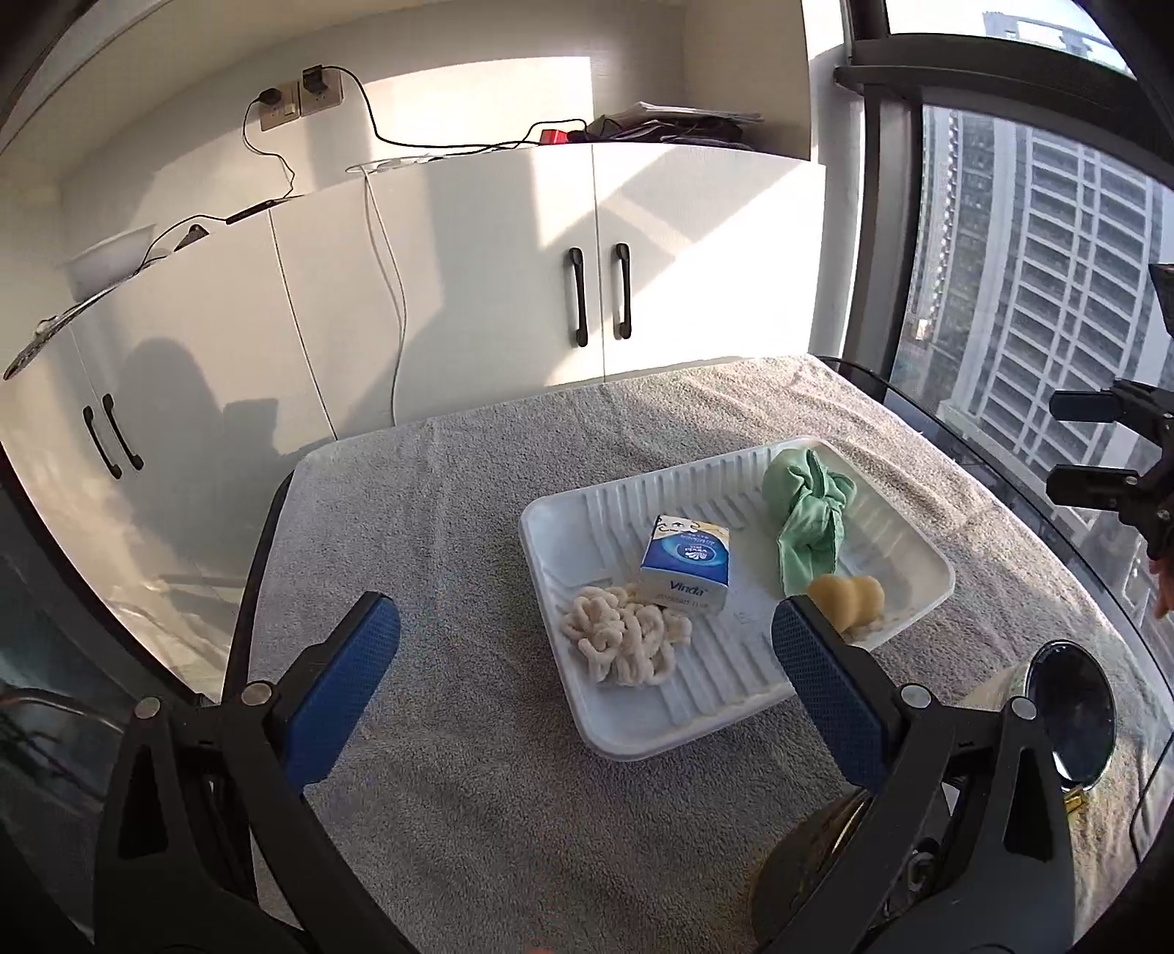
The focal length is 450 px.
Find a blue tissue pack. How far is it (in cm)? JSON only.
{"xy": [687, 562], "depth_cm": 25.4}
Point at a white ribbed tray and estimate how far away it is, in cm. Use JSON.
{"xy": [742, 709], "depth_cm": 19.2}
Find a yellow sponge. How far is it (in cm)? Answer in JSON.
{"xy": [852, 599], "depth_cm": 22.7}
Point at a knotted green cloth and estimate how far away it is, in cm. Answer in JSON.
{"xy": [804, 518], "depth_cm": 28.2}
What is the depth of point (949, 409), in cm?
69.4
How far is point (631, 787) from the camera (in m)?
0.190
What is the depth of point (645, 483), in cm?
34.1
